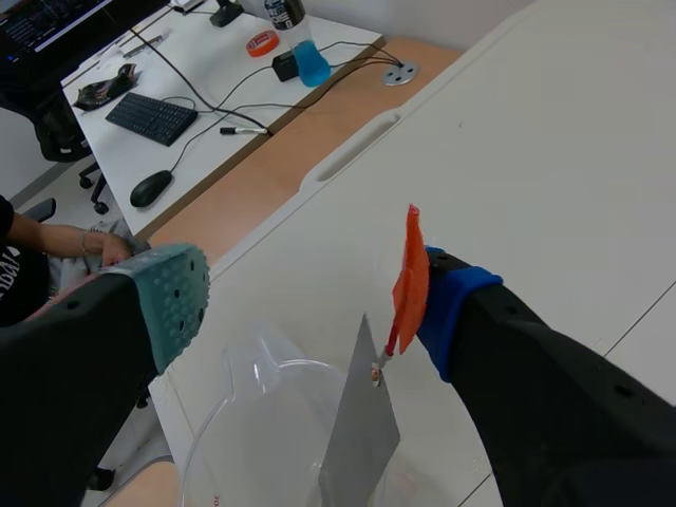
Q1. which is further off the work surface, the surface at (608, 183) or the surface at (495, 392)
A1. The surface at (495, 392)

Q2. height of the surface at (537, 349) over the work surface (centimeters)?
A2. Roughly 17.2 cm

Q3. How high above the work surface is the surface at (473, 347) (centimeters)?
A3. Roughly 15.4 cm

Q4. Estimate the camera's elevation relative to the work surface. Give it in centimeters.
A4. Roughly 25.6 cm

